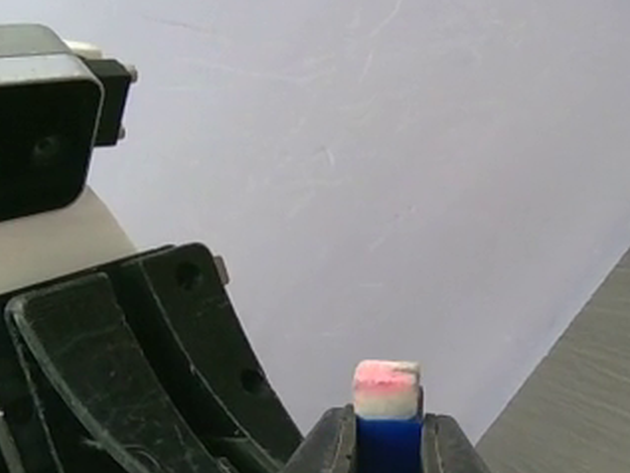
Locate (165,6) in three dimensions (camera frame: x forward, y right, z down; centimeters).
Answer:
(67.3, -11.8, -18.2)

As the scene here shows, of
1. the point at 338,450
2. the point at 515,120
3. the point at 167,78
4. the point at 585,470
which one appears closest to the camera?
the point at 338,450

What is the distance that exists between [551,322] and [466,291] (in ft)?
0.333

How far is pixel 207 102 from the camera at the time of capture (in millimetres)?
683

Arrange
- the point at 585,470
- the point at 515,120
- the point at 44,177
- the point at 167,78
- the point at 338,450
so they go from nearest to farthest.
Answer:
the point at 338,450 < the point at 44,177 < the point at 585,470 < the point at 167,78 < the point at 515,120

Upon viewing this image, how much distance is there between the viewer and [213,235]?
2.252 feet

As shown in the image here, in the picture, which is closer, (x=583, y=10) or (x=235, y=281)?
(x=235, y=281)

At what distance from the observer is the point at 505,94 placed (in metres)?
0.748

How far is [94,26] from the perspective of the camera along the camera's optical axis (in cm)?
66.0

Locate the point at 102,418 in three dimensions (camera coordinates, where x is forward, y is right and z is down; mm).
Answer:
(174, -47, 40)

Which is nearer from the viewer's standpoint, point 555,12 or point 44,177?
point 44,177

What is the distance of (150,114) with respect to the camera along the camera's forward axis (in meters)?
0.672

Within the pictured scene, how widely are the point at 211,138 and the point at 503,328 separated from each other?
1.077 ft

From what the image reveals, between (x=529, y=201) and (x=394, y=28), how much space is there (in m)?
0.206

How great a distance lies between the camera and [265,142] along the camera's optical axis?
0.695m

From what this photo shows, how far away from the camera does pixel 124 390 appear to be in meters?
0.180

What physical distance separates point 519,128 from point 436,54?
0.107 m

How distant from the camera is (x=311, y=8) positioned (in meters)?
0.702

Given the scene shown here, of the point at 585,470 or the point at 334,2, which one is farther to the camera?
the point at 334,2

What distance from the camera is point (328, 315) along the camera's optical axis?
0.712m

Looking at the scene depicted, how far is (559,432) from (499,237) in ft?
0.732

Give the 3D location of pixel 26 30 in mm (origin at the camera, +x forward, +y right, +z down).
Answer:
(203, -68, -49)

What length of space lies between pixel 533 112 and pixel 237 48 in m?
0.284
